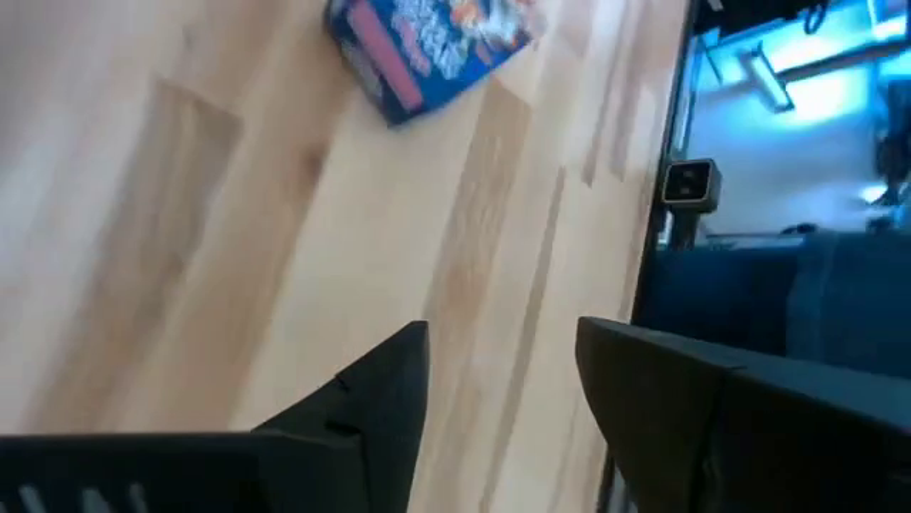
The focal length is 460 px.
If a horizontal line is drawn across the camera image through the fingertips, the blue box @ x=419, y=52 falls above it.
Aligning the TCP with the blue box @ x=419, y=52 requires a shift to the left.
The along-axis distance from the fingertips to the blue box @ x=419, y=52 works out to 16.7 cm.
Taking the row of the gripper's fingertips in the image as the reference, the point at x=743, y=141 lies above it.
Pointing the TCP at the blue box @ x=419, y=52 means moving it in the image up.
